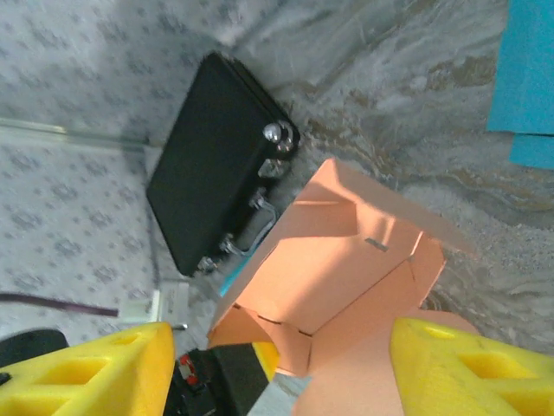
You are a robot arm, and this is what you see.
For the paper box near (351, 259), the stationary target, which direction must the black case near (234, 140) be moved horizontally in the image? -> right
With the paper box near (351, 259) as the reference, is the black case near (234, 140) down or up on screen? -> up
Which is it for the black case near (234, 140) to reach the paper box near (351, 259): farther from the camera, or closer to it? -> closer
